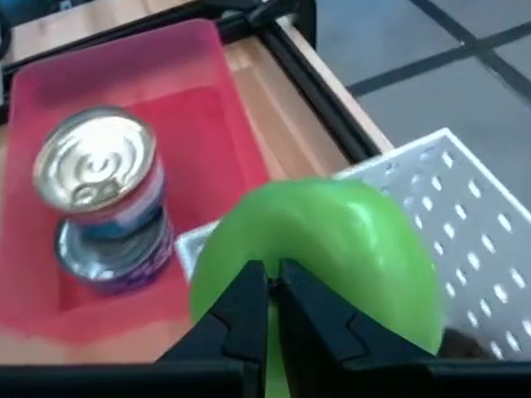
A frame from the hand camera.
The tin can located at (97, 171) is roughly 0.10m across.
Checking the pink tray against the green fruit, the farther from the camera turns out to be the pink tray.
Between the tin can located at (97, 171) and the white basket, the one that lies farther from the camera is the tin can.
